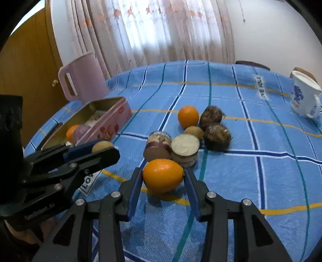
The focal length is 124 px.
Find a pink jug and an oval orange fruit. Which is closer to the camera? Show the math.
Pink jug: at (83, 78), depth ≈ 37.4 cm
Oval orange fruit: at (163, 175), depth ≈ 10.5 cm
Comparison: 10.5 < 37.4
Closer to the camera: oval orange fruit
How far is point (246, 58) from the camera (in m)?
1.524
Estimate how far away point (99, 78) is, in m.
0.423
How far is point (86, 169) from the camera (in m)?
0.091
